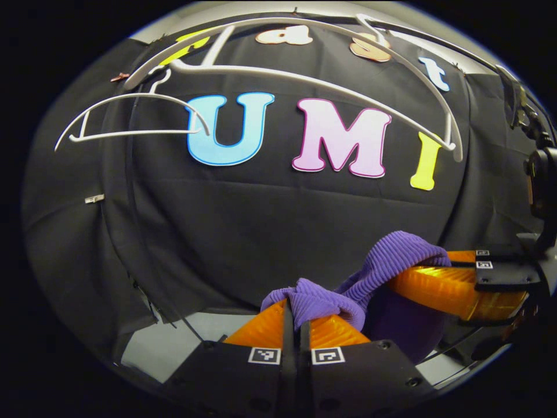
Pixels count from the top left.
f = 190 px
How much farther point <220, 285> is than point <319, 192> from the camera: 12.6 centimetres.
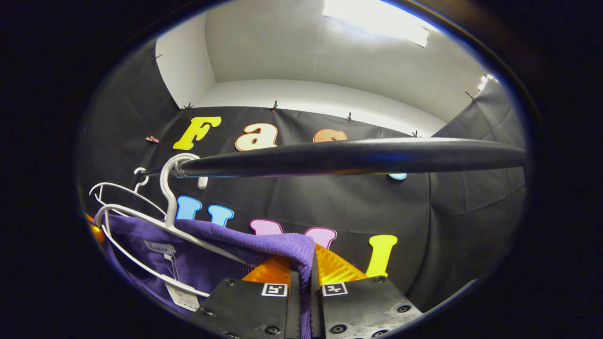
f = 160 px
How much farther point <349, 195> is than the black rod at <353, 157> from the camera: 54.3 centimetres.
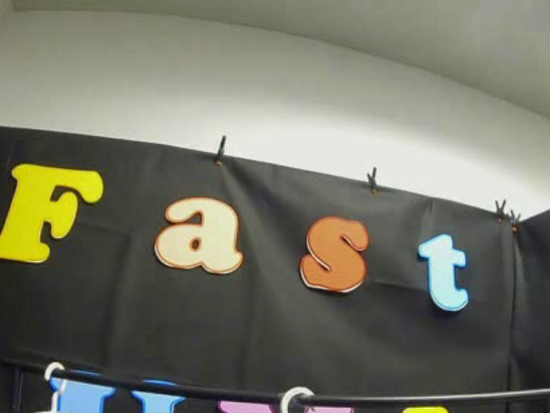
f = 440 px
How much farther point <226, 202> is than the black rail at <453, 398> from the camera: 72.8 centimetres.
